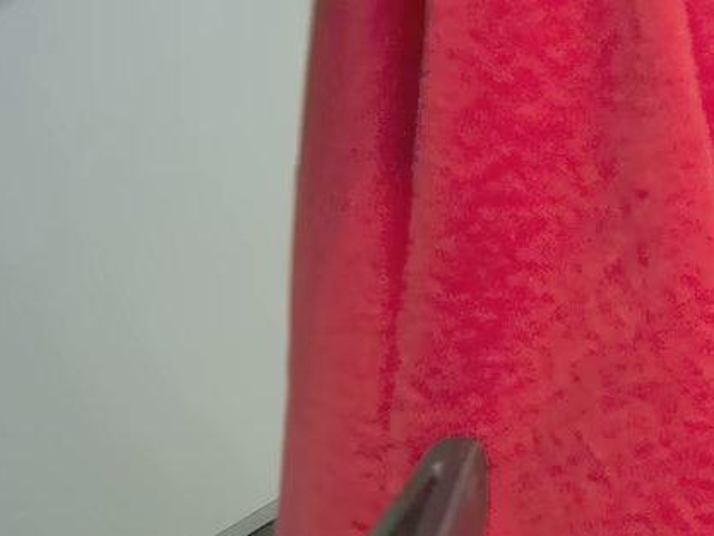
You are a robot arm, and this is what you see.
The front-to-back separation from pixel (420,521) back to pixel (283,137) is 53.3 centimetres.
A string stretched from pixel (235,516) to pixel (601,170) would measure 64.9 centimetres.
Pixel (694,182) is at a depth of 9.2 centimetres.
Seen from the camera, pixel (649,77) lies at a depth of 9.4 centimetres.
